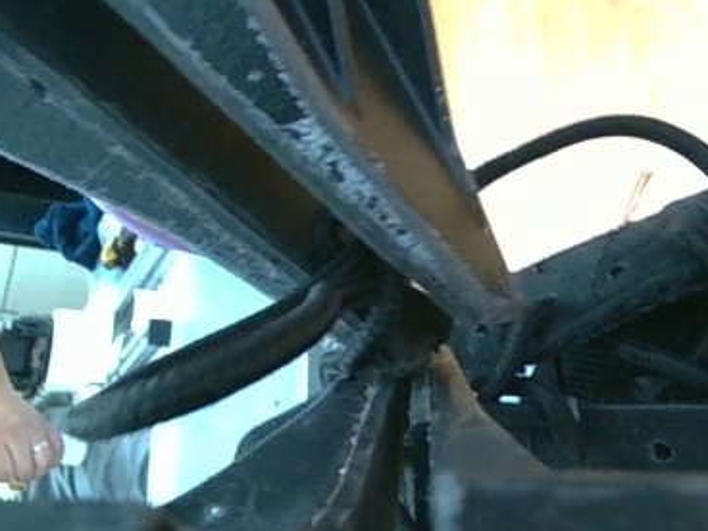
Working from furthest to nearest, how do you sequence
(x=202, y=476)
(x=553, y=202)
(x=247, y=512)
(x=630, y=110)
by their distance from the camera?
(x=202, y=476) > (x=553, y=202) > (x=630, y=110) > (x=247, y=512)

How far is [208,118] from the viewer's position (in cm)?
11.6

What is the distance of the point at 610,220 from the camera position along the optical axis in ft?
0.909

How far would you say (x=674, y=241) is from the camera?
13.9 cm

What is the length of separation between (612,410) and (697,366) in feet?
0.052

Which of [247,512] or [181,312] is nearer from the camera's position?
[247,512]

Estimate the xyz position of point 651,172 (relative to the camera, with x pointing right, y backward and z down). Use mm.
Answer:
(97, -259, -30)

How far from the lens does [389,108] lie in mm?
114

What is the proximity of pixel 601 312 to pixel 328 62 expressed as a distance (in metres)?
0.069

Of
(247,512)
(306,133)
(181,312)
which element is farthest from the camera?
(181,312)

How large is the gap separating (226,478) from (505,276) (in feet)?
0.168

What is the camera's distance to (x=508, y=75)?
0.353m

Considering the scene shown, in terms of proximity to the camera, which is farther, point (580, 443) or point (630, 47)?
point (630, 47)

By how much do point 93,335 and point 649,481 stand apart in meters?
1.157

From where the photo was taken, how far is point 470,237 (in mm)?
113

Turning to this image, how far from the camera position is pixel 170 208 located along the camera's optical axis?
10.8 centimetres

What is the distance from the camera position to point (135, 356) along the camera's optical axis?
3.078ft

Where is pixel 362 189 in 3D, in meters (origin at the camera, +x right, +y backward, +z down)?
(0.001, -0.102, -0.009)

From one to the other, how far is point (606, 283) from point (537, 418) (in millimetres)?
27

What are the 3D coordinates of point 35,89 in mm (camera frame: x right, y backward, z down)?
(-36, -99, -20)

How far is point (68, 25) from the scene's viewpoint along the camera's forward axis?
104 mm
